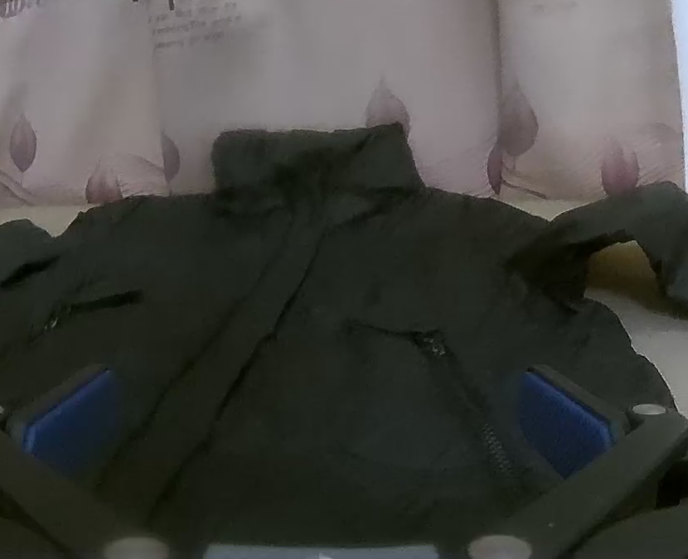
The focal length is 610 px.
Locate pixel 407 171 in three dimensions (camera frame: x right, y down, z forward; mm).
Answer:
(70, -117, 661)

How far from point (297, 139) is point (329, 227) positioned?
0.129 meters

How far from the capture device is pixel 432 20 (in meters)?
0.636

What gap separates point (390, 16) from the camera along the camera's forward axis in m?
0.639

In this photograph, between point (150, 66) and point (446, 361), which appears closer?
point (446, 361)

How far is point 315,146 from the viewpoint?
68.0 centimetres

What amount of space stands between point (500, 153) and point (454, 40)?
0.142 metres

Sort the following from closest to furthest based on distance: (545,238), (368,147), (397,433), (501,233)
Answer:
1. (397,433)
2. (545,238)
3. (501,233)
4. (368,147)

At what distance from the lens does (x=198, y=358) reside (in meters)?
0.396

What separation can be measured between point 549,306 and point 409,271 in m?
0.126

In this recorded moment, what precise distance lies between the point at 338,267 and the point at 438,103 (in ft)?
0.880

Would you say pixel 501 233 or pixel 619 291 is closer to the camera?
pixel 619 291

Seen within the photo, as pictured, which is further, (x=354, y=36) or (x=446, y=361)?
(x=354, y=36)

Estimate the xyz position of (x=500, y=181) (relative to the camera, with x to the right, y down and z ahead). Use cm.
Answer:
(18.7, -11.4, 71.0)

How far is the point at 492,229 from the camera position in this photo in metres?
0.577

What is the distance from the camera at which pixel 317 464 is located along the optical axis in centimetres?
29.9

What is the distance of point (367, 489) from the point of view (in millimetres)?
283

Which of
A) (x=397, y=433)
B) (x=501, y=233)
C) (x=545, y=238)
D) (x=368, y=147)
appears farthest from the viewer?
(x=368, y=147)

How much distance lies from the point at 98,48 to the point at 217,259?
1.165 ft

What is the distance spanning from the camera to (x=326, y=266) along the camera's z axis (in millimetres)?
541

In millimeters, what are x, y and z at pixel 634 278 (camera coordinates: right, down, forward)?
(247, 4, 482)

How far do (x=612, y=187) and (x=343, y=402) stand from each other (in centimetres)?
50.9

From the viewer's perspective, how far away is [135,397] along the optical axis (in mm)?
355
